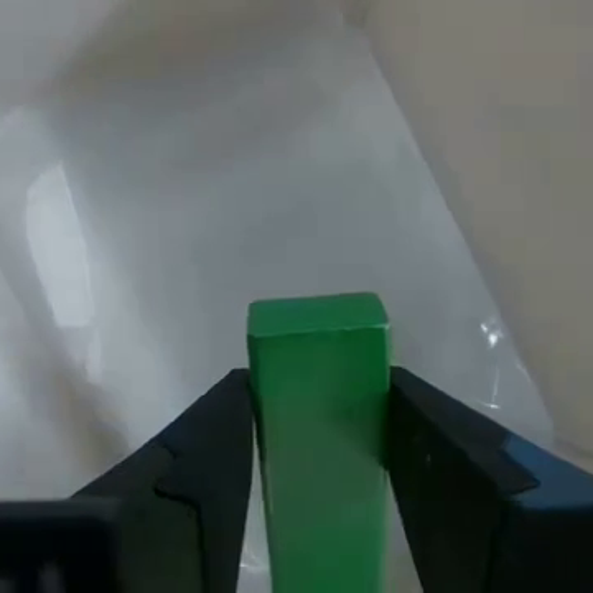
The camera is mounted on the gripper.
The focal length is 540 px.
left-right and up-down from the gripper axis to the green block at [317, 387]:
Left 0.002m and up 0.007m.
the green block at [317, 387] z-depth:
0.095m.
